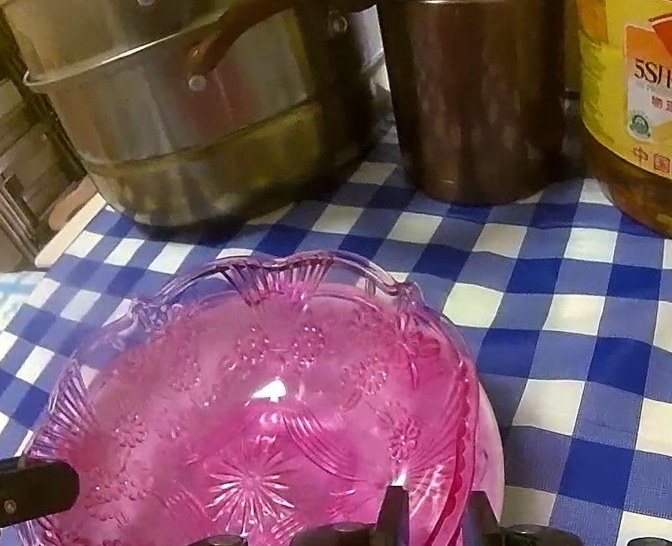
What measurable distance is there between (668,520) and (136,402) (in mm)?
239

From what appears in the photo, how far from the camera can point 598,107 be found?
0.902 feet

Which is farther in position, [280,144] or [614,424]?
[280,144]

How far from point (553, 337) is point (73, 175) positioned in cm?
221.6

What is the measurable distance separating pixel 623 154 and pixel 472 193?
0.107m

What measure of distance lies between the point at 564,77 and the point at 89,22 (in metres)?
0.292

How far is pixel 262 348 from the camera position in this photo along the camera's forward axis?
0.857ft

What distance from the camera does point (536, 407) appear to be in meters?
0.228

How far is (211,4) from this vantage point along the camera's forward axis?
28.9 centimetres

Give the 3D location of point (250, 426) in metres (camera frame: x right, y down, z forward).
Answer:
(-0.041, 0.069, 0.250)

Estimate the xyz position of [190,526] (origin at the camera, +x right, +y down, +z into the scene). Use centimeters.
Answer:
(-6.7, 10.6, 22.2)

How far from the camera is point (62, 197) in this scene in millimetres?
1990

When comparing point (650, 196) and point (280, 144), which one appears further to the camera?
point (280, 144)

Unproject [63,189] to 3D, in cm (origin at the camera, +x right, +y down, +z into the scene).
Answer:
(-109.4, -36.5, 205.2)

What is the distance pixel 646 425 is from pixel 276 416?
0.536 feet

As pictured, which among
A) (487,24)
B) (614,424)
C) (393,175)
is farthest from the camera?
(393,175)

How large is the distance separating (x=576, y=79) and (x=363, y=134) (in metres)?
0.158

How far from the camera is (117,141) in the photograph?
359 millimetres

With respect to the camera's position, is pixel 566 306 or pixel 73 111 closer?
pixel 566 306

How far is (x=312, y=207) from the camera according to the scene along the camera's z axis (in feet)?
1.300

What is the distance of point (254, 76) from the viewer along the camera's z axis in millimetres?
332

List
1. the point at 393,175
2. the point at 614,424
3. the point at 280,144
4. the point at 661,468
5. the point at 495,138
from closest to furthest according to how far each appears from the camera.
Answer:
the point at 661,468
the point at 614,424
the point at 495,138
the point at 280,144
the point at 393,175

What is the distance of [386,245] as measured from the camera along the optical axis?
34.7cm
